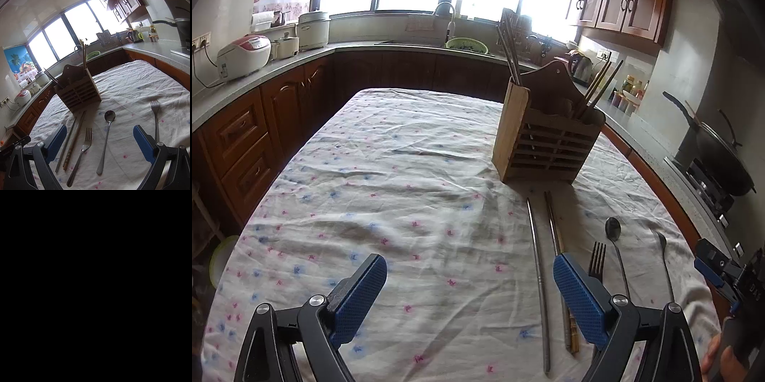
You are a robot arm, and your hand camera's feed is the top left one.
Prompt: Compute the depth of the spork near [156, 117] in camera coordinates. Give it in centimetres. No need to be exact. Digits only.
Response: 18

Prompt: What's the range from the camera to the spoon near [106, 139] in centimetres? No need to be exact. Digits only.
Response: 20

Prompt: distance from camera to the wooden utensil holder near [78, 93] in centimetres? No need to be exact. Digits only.
Response: 34

Prompt: is the fork near [81, 152] closer than 47cm to the camera
Answer yes or no.
Response: Yes.

Prompt: The wooden chopstick near [75, 137] and the surface at [130, 61]: which of them is farther from the lens?
Response: surface at [130, 61]

Prompt: How far does the camera sit from the white flowered cloth near [141, 87] in centimetres? No need to be exact. Digits only.
Response: 30

Prompt: How much further away from here is the kettle near [132, 36] than the metal chopstick near [66, 142] in centimetres? No need to be exact. Digits only.
Response: 89

Prompt: From where this photo was taken, how far away is the surface at [55, 36] in centimetres? No need to be exact. Digits only.
Response: 181

